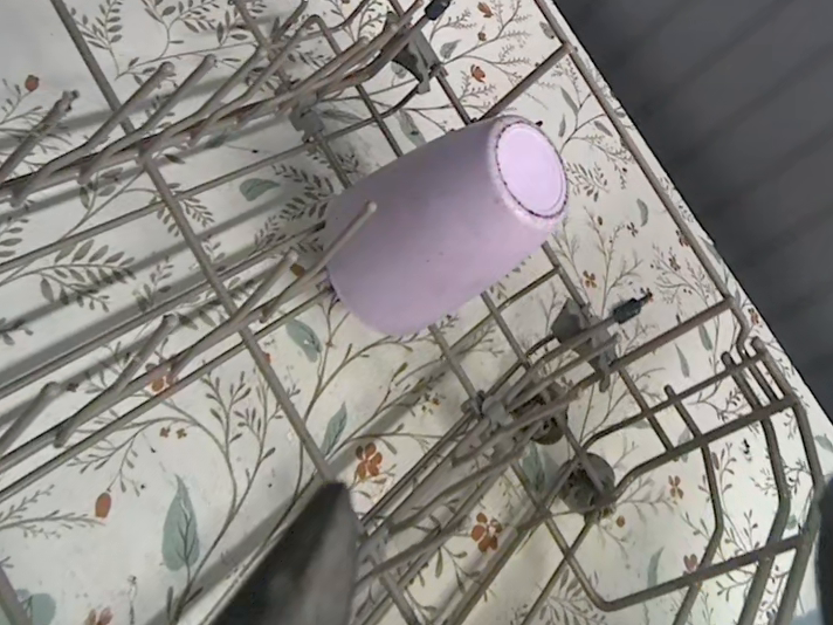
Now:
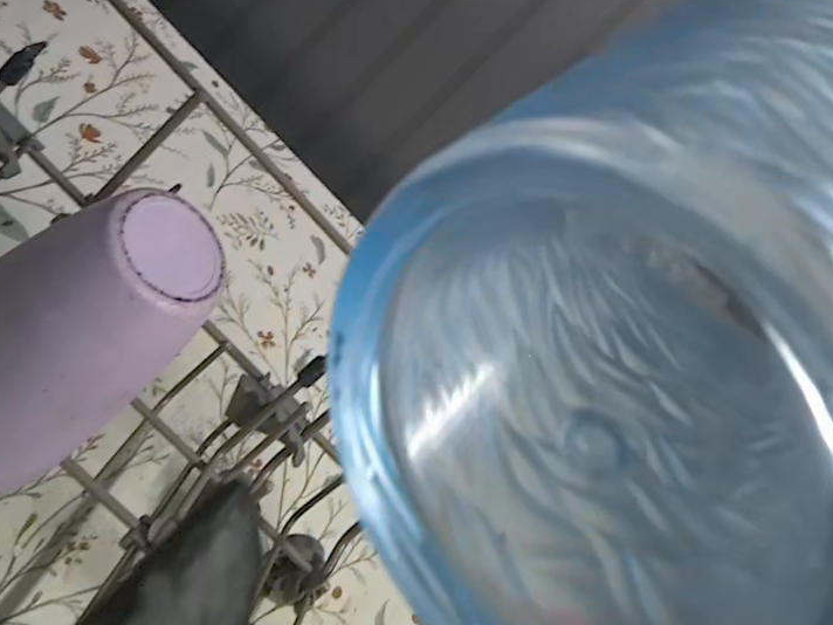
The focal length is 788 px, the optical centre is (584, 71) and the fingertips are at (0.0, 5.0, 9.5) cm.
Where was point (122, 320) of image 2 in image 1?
[487, 219]
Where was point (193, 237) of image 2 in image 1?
[549, 163]
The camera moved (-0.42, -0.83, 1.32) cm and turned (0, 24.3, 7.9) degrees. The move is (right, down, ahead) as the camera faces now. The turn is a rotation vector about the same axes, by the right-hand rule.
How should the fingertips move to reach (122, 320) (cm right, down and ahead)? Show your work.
Same point in image 1: (487, 219)
Lens distortion: small, but non-square pixels can throw off triangulation
Depth ≈ 27.9 cm
Right of the camera ≈ -16.4 cm
Down from the camera ≈ 8.3 cm
Offset = (right, down, depth) − fingertips = (-16.4, 8.3, 27.9) − (0.0, 5.0, 9.5) = (-16.4, 3.3, 18.4) cm
Between the fingers? no
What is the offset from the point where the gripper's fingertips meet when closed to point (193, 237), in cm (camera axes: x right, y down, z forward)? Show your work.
Same point in image 1: (549, 163)
Lens distortion: small, but non-square pixels can throw off triangulation
Depth ≈ 31.1 cm
Right of the camera ≈ -15.5 cm
Down from the camera ≈ 6.1 cm
Offset = (right, down, depth) − fingertips = (-15.5, 6.1, 31.1) − (0.0, 5.0, 9.5) = (-15.5, 1.1, 21.6) cm
Between the fingers? no
